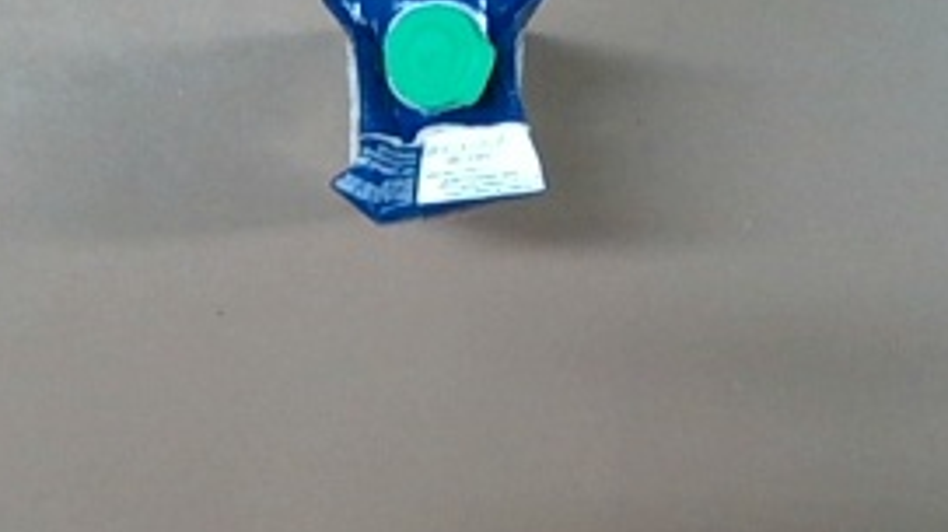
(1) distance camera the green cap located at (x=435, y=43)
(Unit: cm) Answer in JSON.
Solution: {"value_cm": 40.3}
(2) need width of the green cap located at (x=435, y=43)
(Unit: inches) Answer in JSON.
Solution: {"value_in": 1.2}
